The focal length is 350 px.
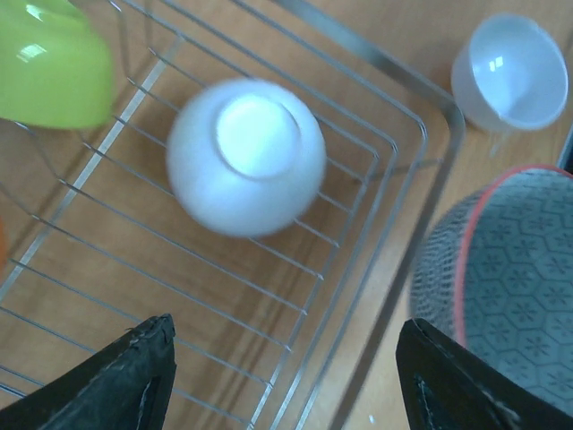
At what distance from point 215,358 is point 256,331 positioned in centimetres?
3.8

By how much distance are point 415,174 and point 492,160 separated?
95 millimetres

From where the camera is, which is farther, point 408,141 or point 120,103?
point 408,141

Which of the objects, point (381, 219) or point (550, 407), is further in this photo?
point (381, 219)

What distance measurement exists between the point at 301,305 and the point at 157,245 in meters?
0.129

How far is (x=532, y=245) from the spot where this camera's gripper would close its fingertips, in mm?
144

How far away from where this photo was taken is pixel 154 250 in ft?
0.911

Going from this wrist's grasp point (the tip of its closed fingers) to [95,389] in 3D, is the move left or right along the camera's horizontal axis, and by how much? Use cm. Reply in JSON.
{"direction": "left", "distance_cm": 3.2}

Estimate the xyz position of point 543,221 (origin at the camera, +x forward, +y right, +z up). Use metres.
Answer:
(0.162, 0.121, -0.004)

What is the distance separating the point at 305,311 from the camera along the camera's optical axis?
0.296m

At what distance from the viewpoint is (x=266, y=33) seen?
32.6 cm

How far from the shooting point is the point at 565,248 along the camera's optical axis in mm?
165

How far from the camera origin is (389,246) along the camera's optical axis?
0.324m

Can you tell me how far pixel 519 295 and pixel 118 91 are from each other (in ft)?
1.027

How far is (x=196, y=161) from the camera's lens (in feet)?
0.710

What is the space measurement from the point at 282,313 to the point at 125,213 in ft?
0.494

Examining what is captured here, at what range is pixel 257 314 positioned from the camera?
11.36 inches

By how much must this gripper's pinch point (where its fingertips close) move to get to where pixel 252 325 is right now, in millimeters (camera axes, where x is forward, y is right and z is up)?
(191, -27, -59)

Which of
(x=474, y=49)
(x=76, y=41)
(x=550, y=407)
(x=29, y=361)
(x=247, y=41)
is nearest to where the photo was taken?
(x=550, y=407)

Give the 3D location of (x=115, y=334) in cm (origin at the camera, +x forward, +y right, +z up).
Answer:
(26.3, -12.7, -9.2)

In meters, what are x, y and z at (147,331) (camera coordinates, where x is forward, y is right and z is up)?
(0.079, -0.031, -0.027)

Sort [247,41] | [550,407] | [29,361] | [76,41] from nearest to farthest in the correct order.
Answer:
[550,407] → [76,41] → [29,361] → [247,41]

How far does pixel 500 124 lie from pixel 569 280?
21.5 centimetres

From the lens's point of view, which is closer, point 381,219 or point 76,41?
point 76,41

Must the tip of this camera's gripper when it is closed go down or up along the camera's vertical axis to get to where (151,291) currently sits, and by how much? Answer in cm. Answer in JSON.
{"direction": "down", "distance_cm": 2.8}

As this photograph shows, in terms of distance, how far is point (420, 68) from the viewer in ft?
1.183

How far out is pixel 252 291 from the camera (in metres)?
0.291
